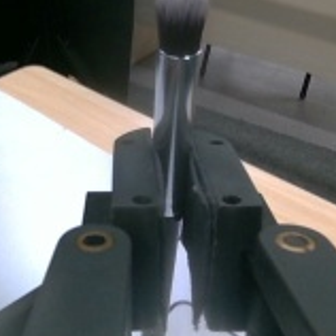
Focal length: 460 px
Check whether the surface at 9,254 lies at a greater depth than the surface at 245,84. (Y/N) N
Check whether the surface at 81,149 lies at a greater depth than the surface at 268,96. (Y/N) N
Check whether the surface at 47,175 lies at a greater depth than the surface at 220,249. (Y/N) Y
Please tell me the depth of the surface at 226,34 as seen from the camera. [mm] 1581
